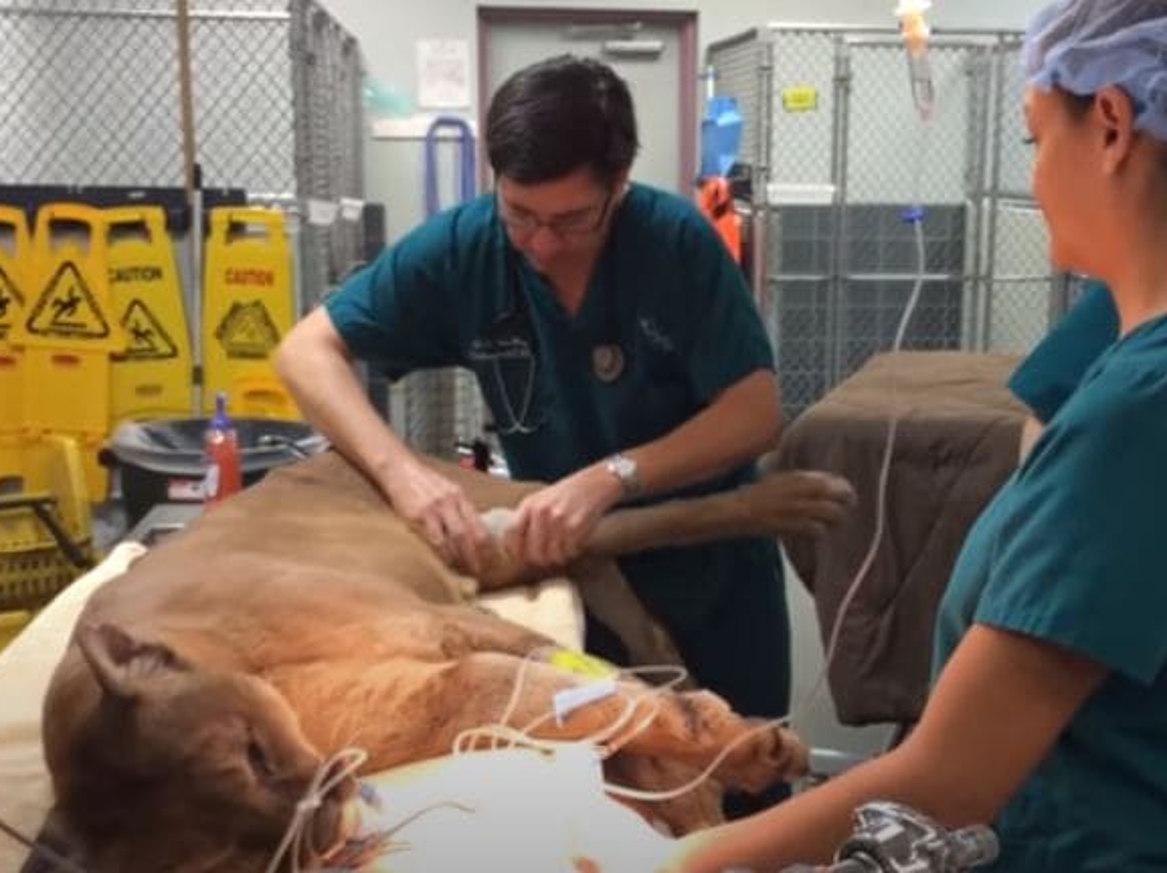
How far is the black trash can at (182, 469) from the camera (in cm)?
240.8
